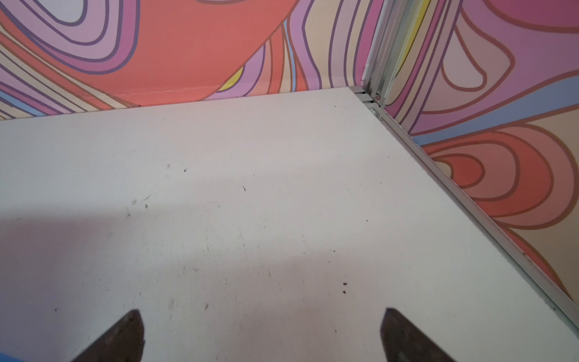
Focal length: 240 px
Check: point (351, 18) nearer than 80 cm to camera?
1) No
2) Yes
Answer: 2)
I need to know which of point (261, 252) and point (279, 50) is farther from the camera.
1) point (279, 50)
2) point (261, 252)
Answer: 1)
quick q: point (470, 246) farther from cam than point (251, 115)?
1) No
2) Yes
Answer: 1)
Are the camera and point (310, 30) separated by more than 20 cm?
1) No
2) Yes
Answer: 2)
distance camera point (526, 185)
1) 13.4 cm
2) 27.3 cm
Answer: 2)
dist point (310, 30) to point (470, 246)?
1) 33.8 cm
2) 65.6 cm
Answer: 1)
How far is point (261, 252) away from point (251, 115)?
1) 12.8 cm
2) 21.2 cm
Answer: 2)
